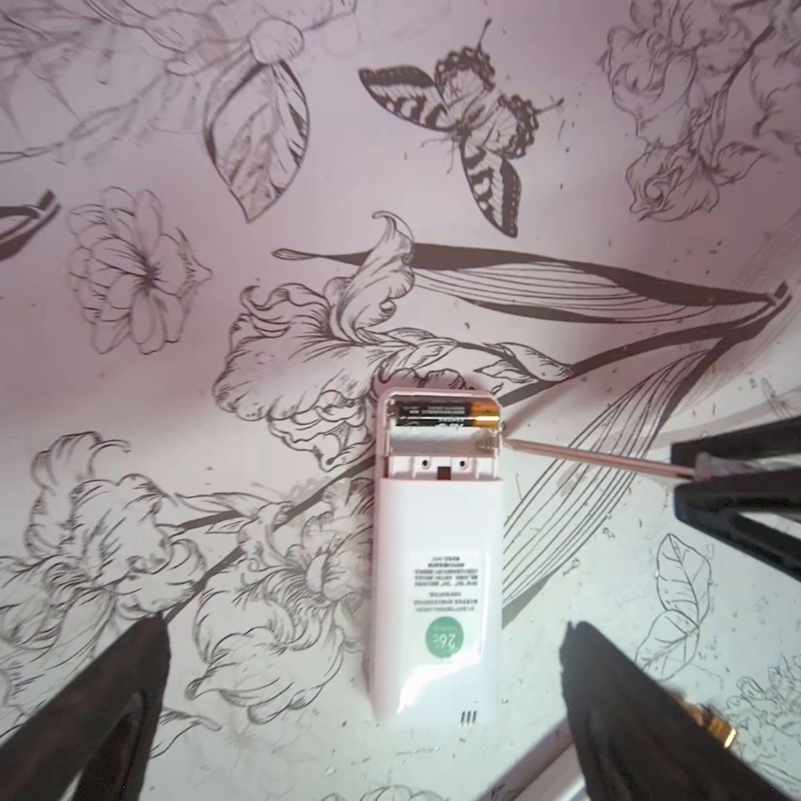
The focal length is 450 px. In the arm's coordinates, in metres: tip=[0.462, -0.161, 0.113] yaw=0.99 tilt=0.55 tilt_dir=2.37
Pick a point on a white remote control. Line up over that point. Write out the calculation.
White remote control: at (432, 555)
Where the gripper would land: (331, 536)
Gap right in the picture ≈ 0.039 m
Gap up in the picture ≈ -0.005 m
Picture right, in the arm's axes = (cos(yaw), sin(yaw)) = (cos(0.99), sin(0.99)) = (0.549, 0.836)
Picture up, in the arm's axes = (-sin(yaw), cos(yaw)) = (-0.836, 0.549)
Move = gap right × picture right + gap up × picture up = 0.039 × (0.549, 0.836) + (-0.005) × (-0.836, 0.549) = (0.026, 0.030) m
New position = tip + move = (0.462, -0.161) + (0.026, 0.030) = (0.488, -0.131) m
Distance to move = √(0.026² + 0.030²) = 0.040 m
Already lined up (within 0.02 m)? 0.040 ≥ 0.02, so no
